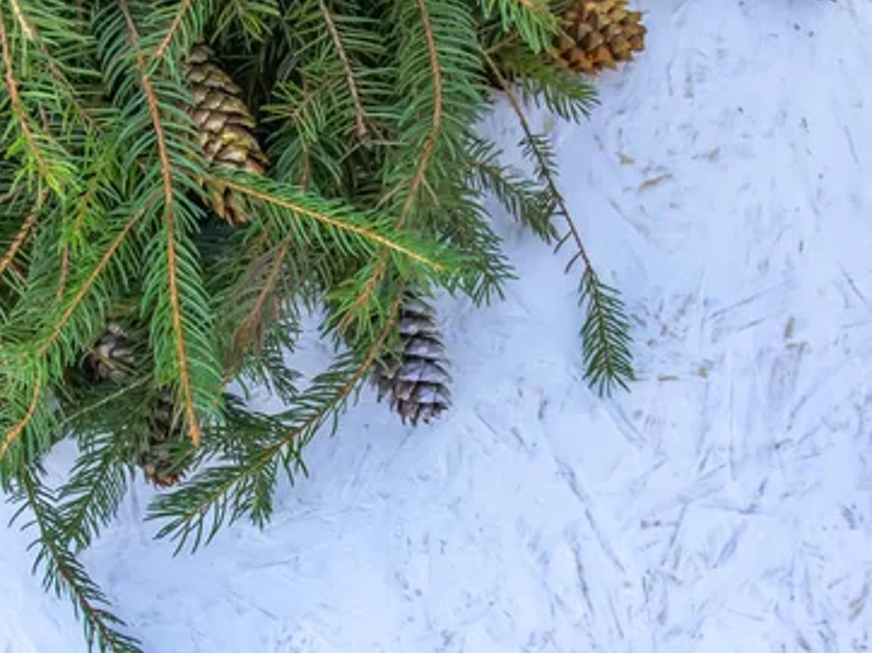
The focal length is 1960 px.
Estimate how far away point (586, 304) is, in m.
0.969
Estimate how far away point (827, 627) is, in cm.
95.7
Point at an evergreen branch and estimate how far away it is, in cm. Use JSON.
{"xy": [167, 227], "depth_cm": 75.0}
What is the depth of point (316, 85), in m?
0.827
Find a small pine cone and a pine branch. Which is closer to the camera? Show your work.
Small pine cone: pixel (222, 126), depth: about 79.7 cm
Pine branch: pixel (593, 290), depth: about 95.0 cm
Comparison: 79.7 < 95.0
Closer to the camera: small pine cone
